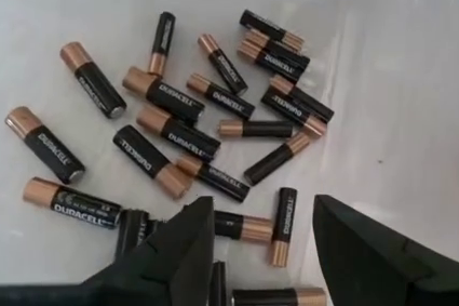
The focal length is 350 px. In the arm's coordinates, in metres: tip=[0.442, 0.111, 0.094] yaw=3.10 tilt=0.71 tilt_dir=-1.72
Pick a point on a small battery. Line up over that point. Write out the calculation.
Small battery: at (49, 147)
Where the gripper would land: (234, 240)
Offset right in the image ≈ -0.098 m
Offset up in the image ≈ 0.044 m
Image right, in the arm's axes = (cos(yaw), sin(yaw)) = (cos(3.10), sin(3.10)) = (-0.999, 0.042)
Image up, in the arm's axes = (-sin(yaw), cos(yaw)) = (-0.042, -0.999)
Move = offset right × image right + offset up × image up = -0.098 × (-0.999, 0.042) + 0.044 × (-0.042, -0.999) = (0.096, -0.048) m
New position = tip + move = (0.442, 0.111) + (0.096, -0.048) = (0.538, 0.063) m
Distance to move = √(0.096² + (-0.048)²) = 0.107 m
Lined up to begin with (within 0.02 m)? 0.107 ≥ 0.02, so no
